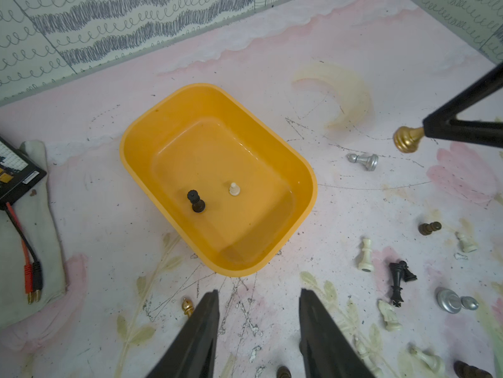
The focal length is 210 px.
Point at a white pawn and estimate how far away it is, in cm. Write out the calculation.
Location: (365, 265)
Opposite edges: (362, 239), (366, 271)
Apparent size = √((366 − 362)² + (271 − 239)²) = 32 px
True size ≈ 4.1 cm
Depth = focal length × true size ÷ apparent size = 210 × 4.1 ÷ 32 = 26.9 cm
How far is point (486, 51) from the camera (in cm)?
48.9
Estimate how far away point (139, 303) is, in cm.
26.2
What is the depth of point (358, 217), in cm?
30.8
